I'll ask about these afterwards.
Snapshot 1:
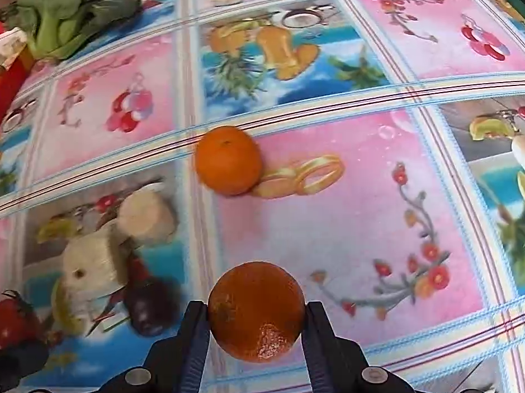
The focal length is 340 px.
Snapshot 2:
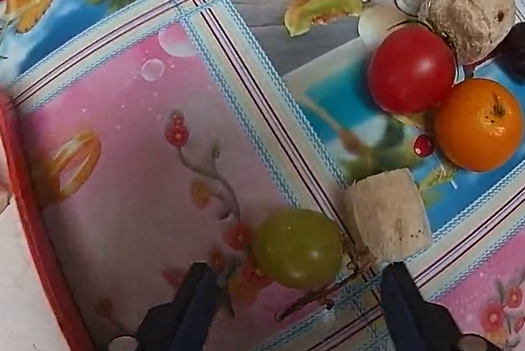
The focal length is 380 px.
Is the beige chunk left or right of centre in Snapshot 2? right
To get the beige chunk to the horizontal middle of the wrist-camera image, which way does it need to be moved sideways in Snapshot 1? right
